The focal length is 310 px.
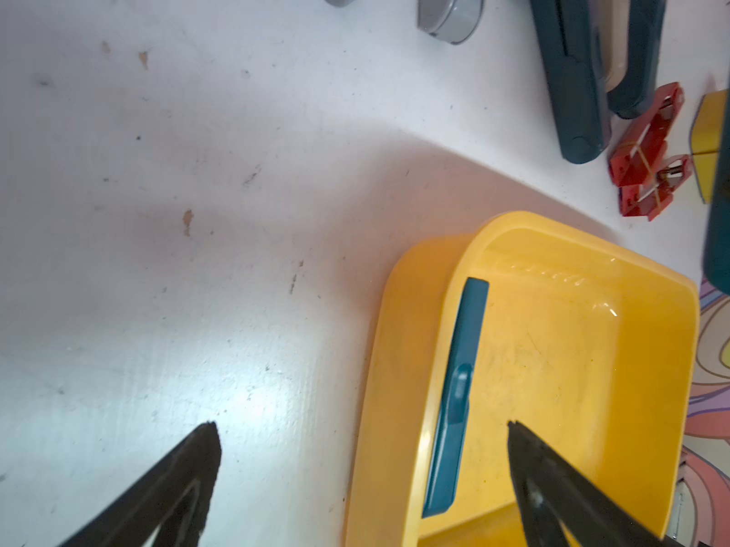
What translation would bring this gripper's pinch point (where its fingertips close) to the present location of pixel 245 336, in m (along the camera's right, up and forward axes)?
(-0.057, 0.020, 0.055)

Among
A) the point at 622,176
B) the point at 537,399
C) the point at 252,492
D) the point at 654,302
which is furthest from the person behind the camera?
the point at 622,176

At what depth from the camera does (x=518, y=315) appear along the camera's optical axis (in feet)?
0.858

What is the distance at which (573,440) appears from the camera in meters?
0.332

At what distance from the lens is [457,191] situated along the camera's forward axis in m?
0.216

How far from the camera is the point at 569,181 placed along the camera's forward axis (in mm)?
291

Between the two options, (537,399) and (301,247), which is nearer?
(301,247)

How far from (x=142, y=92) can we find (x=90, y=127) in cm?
2.3

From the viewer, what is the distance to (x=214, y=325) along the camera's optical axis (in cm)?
14.3

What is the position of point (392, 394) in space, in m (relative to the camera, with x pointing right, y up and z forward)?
(0.013, -0.055, 0.150)

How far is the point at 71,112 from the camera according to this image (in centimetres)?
11.1

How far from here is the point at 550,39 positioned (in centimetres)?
24.5

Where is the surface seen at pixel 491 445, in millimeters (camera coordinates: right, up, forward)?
(105, -133, 258)

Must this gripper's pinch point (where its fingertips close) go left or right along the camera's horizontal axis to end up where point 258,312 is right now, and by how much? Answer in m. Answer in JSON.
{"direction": "left", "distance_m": 0.052}

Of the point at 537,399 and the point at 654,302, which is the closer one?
the point at 537,399

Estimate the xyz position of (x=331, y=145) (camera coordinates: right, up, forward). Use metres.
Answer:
(-0.018, 0.065, 0.164)

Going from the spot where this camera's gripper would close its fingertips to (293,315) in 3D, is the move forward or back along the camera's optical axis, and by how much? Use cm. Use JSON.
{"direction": "forward", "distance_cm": 6.7}

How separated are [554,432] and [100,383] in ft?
1.194

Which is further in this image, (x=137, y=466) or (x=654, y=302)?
(x=654, y=302)

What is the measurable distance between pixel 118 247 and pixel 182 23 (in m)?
0.091

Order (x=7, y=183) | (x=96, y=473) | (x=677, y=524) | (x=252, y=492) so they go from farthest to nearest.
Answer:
(x=677, y=524) → (x=252, y=492) → (x=96, y=473) → (x=7, y=183)

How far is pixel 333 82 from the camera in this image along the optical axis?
162mm

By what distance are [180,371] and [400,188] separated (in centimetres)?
14.9

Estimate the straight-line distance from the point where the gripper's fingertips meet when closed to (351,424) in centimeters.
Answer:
9.9

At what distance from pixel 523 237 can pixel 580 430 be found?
0.952 feet

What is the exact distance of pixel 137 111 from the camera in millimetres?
121

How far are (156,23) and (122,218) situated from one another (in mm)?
76
